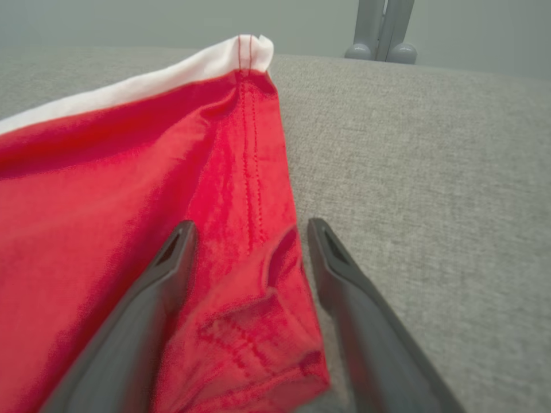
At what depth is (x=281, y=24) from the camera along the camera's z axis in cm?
45.9

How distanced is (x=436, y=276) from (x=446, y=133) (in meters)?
0.09

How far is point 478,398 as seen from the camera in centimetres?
8.4

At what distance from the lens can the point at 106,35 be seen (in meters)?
0.53

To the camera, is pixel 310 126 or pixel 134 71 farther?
pixel 134 71

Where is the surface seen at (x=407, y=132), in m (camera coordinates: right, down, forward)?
(0.069, -0.039, 0.159)

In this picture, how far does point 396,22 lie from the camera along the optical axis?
0.43 meters

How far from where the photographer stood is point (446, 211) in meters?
0.12

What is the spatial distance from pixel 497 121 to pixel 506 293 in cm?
10.8

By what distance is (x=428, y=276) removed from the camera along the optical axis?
0.353 feet

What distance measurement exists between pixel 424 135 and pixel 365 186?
0.05 meters

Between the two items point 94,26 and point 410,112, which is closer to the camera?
point 410,112

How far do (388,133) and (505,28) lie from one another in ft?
1.33

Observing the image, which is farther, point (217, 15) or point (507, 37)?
point (217, 15)

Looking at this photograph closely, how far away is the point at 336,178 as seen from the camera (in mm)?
138

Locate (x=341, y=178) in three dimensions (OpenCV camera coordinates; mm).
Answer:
(31, -13, 138)

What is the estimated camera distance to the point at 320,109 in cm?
17.4

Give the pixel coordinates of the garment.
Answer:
(46, 217)
